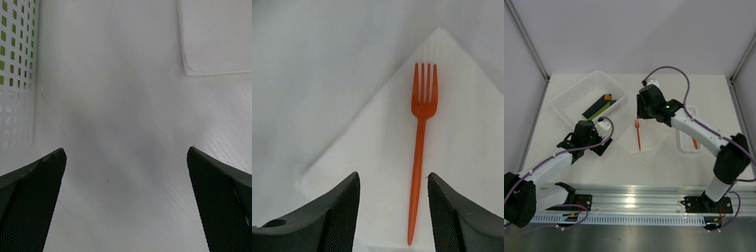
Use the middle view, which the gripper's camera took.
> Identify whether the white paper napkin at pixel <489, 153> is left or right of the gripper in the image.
I'm going with right.
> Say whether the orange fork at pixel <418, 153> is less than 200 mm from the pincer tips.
Yep
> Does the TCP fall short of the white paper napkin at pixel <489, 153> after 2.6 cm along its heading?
Yep
